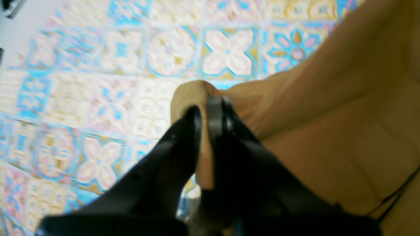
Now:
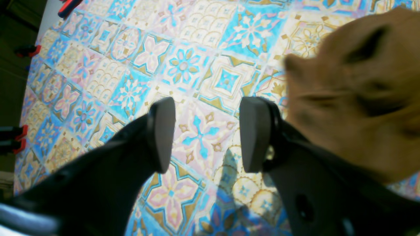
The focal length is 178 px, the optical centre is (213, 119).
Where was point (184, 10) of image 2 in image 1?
[127, 96]
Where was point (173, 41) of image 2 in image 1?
[124, 140]
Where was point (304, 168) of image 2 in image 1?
on the gripper
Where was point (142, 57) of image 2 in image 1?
[87, 168]
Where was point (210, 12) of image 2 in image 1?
[162, 95]
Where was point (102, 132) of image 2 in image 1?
out of view
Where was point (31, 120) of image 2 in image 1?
out of view
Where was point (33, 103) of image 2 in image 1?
out of view
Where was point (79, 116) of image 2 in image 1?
out of view
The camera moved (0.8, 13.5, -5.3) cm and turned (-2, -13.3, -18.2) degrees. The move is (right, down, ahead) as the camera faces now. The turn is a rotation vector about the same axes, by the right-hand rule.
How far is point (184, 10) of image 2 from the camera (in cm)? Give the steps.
Match in image 1: (127, 96)
Lens distortion: small
Corrected for the turn = (127, 96) rotated by (2, 13.3, 18.2) degrees = (184, 74)
Shift in y = 74 − 10 = 64 px
Pixels from centre = 74 − 119 = -45 px
Depth = (focal length × move down − pixels from centre × move ahead) ÷ shift = (178 × 13.5 − (-45) × (-5.3)) ÷ 64 = (2403 − 238.5) ÷ 64 = 2164.5 ÷ 64 = 33.8 cm
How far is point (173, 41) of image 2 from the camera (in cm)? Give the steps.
Match in image 1: (124, 140)
Lens distortion: small
Corrected for the turn = (124, 140) rotated by (2, 13.3, 18.2) degrees = (170, 112)
Shift in y = 112 − 41 = 71 px
Pixels from centre = 112 − 119 = -7 px
Depth = (focal length × move down − pixels from centre × move ahead) ÷ shift = (178 × 13.5 − (-7) × (-5.3)) ÷ 71 = (2403 − 37.1) ÷ 71 = 2365.9 ÷ 71 = 33.3 cm
